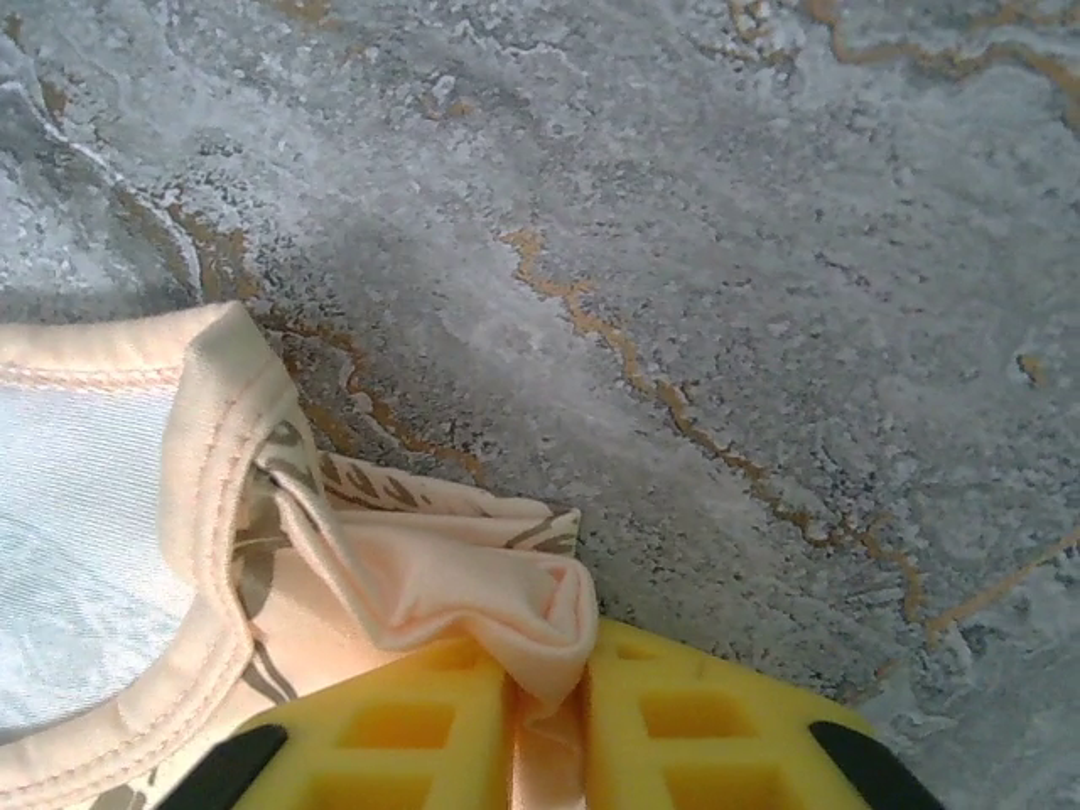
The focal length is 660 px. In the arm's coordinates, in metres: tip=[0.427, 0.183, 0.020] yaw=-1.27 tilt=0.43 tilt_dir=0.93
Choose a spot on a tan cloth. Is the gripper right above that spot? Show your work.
Tan cloth: at (328, 564)
Spot straight below the gripper: (549, 655)
Offset right in the image ≈ -0.025 m
Offset up in the image ≈ 0.017 m
Image right, in the arm's axes = (cos(yaw), sin(yaw)) = (cos(-1.27), sin(-1.27)) = (0.296, -0.955)
Image up, in the arm's axes = (-sin(yaw), cos(yaw)) = (0.955, 0.296)
Move = offset right × image right + offset up × image up = -0.025 × (0.296, -0.955) + 0.017 × (0.955, 0.296) = (0.009, 0.029) m
Target = tip + move = (0.427, 0.183) + (0.009, 0.029) = (0.436, 0.212) m
Length of the move = √(0.009² + 0.029²) = 0.030 m
Lined up (within 0.02 m)? 0.030 ≥ 0.02, so no
